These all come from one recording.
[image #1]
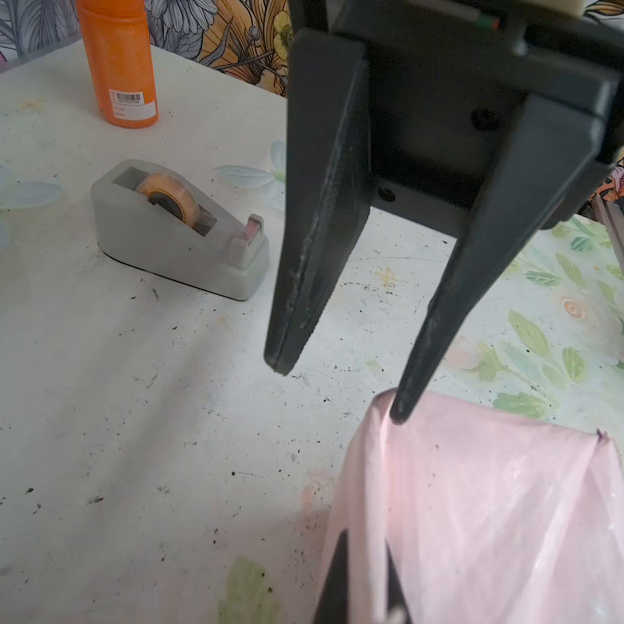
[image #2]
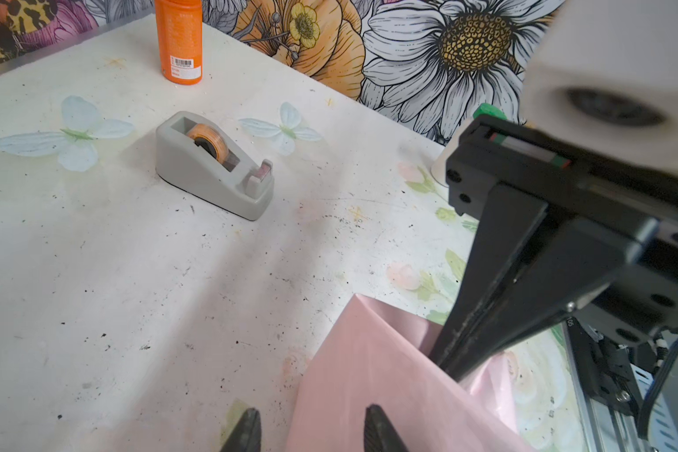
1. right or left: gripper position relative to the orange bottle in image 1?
right
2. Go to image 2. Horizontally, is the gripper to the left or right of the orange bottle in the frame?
right
